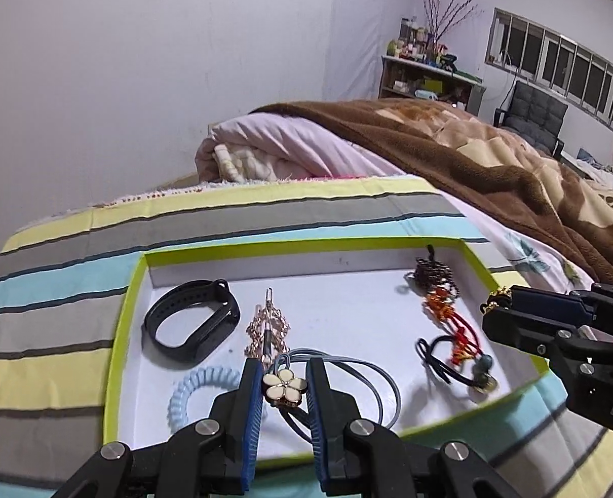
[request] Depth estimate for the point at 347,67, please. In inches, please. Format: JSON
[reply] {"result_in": 70.5}
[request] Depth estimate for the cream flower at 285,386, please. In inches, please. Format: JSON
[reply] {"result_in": 4.1}
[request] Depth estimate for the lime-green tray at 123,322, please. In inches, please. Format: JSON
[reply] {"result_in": 6.4}
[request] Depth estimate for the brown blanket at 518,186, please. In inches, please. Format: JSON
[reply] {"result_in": 22.6}
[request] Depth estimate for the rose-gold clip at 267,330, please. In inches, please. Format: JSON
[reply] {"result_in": 7.9}
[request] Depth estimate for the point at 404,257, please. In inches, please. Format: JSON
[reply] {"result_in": 10.6}
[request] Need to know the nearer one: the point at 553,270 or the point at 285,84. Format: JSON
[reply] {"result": "point at 553,270"}
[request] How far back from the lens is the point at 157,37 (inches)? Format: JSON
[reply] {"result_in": 34.5}
